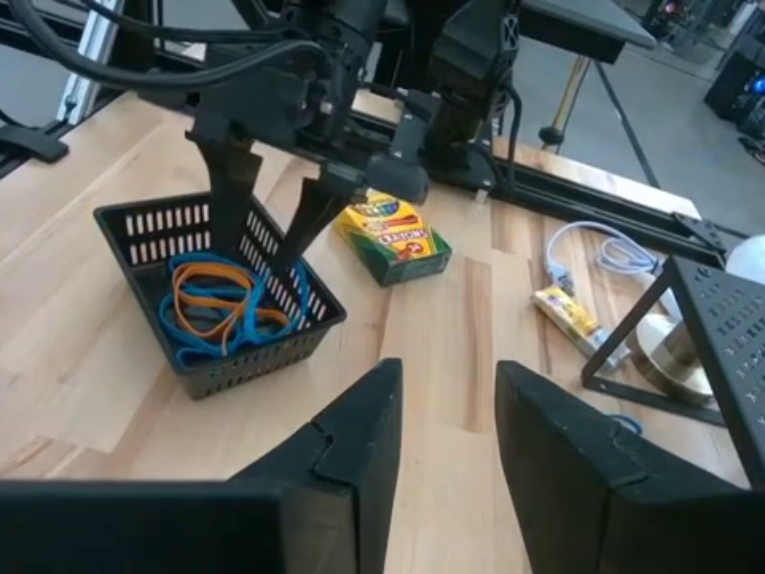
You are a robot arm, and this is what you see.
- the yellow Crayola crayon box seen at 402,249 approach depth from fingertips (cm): 34.4
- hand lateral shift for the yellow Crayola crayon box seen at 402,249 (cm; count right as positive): -1.8
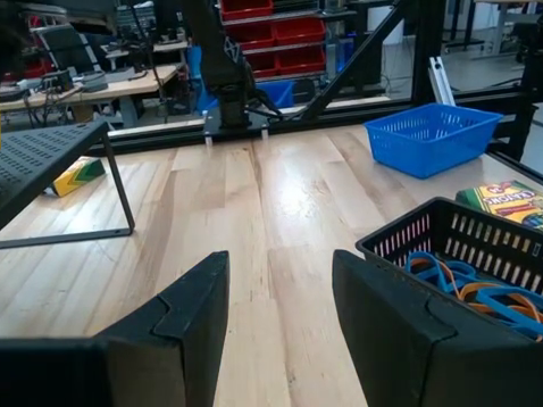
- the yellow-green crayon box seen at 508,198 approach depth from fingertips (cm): 25.0
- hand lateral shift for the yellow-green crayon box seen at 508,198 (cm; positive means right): +24.8
